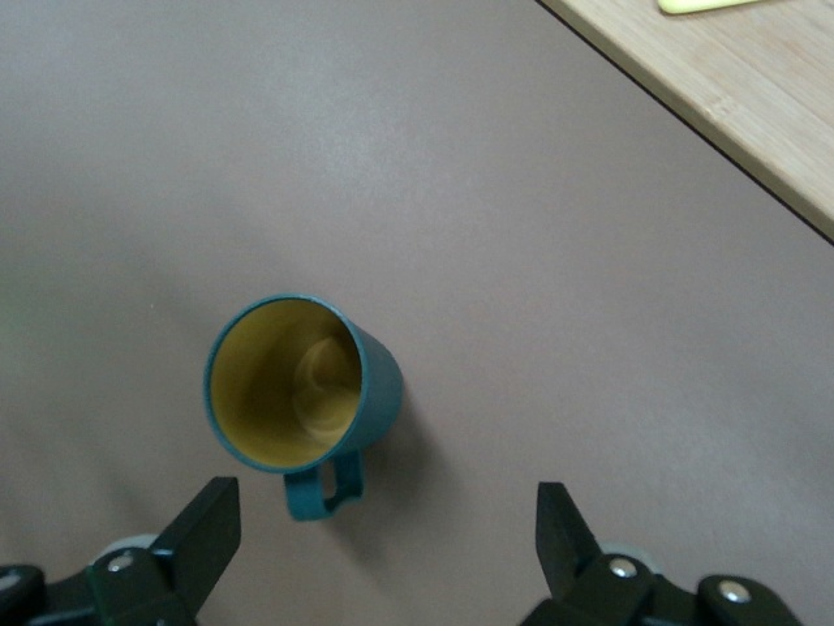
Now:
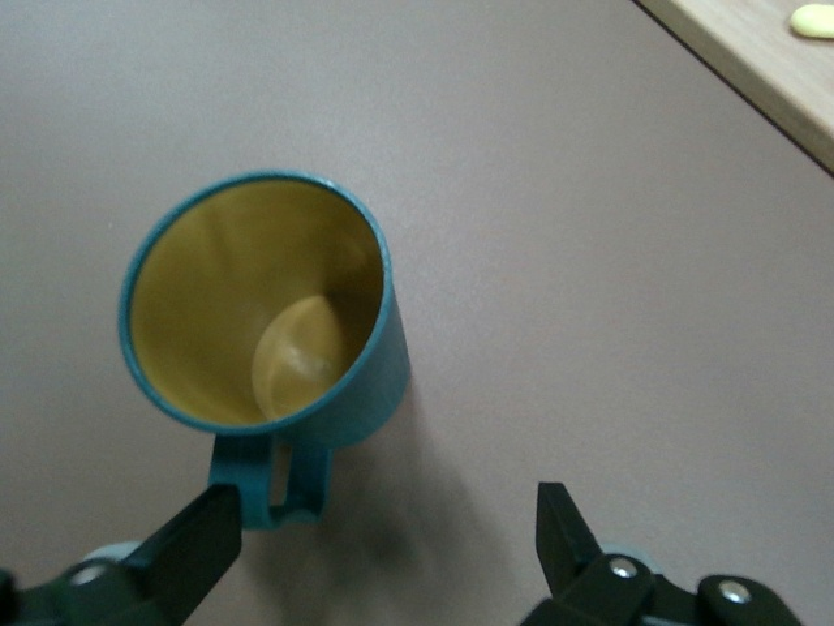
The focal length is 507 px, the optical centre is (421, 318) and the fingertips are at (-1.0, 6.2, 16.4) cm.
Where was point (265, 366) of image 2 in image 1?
[297, 396]
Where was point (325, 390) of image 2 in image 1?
[346, 421]
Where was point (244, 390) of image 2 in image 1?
[287, 418]
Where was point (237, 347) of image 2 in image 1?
[280, 392]
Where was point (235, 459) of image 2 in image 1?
[298, 482]
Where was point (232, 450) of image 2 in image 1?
[295, 478]
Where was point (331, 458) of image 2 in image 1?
[361, 454]
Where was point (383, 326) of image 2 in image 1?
[369, 375]
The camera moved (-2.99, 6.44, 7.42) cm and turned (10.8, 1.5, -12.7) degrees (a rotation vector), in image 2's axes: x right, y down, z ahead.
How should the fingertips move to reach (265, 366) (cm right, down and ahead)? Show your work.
Same point in image 1: (297, 396)
Lens distortion: small
With the camera's turn undone = (297, 396) rotated by (-10.8, -1.5, 12.7) degrees = (251, 465)
Disparity in y = 465 - 366 = 99 px
Pixels from centre = 465 - 318 = 147 px
Depth = (focal length * move down - pixels from centre * move ahead) / disparity = (507 * 6.44 - 147 * 7.42) / 99 = (3265.08 - 1090.74) / 99 = 2174.34 / 99 = 22.0 cm
Right of the camera = (x - centre x) * depth / focal length = (265 - 421) * 22.0 / 507 = -6.8 cm
Down from the camera = (y - centre y) * depth / focal length = (366 - 318) * 22.0 / 507 = 2.1 cm
From the fingertips = (right, down, depth) - fingertips = (-6.8, 2.1, 22.0) - (-1.0, 6.2, 16.4) = (-5.8, -4.1, 5.6) cm
Between the fingers? no
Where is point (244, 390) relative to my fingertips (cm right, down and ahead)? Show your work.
Same point in image 1: (287, 418)
Lens distortion: small
With the camera's turn undone = (287, 418) rotated by (-10.8, -1.5, 12.7) degrees = (235, 486)
Disparity in y = 486 - 390 = 96 px
Pixels from centre = 486 - 318 = 168 px
Depth = (focal length * move down - pixels from centre * move ahead) / disparity = (507 * 6.44 - 168 * 7.42) / 96 = (3265.08 - 1246.56) / 96 = 2018.52 / 96 = 21.0 cm
Right of the camera = (x - centre x) * depth / focal length = (244 - 421) * 21.0 / 507 = -7.3 cm
Down from the camera = (y - centre y) * depth / focal length = (390 - 318) * 21.0 / 507 = 3.0 cm
From the fingertips = (right, down, depth) - fingertips = (-7.3, 3.0, 21.0) - (-1.0, 6.2, 16.4) = (-6.3, -3.2, 4.6) cm
Between the fingers? no
